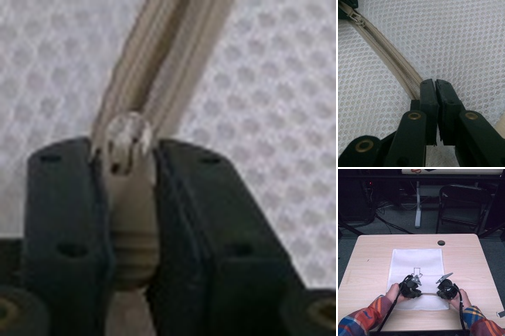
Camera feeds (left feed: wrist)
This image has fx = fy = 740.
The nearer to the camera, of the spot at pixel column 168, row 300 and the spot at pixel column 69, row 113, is the spot at pixel column 168, row 300.
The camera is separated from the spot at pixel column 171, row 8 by 0.123 m.
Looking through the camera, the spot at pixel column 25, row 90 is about 0.121 m away.
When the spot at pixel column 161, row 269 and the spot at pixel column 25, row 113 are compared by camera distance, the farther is the spot at pixel column 25, row 113.
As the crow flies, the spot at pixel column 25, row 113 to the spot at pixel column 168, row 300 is 0.043 m.
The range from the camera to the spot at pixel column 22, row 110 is 0.120 m.
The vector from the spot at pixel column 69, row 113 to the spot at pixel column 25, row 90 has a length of 0.010 m.
